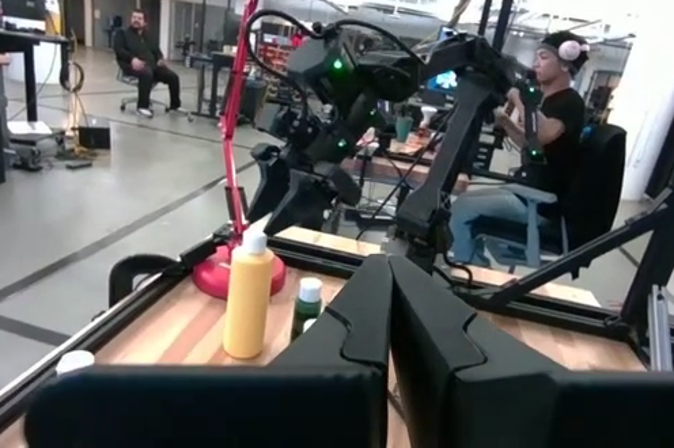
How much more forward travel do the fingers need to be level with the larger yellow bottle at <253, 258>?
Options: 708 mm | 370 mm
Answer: 370 mm
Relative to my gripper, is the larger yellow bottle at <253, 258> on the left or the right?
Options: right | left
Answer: left
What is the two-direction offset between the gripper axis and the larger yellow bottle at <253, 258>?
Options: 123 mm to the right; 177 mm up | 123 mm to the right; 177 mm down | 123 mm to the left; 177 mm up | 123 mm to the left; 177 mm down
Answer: 123 mm to the left; 177 mm down
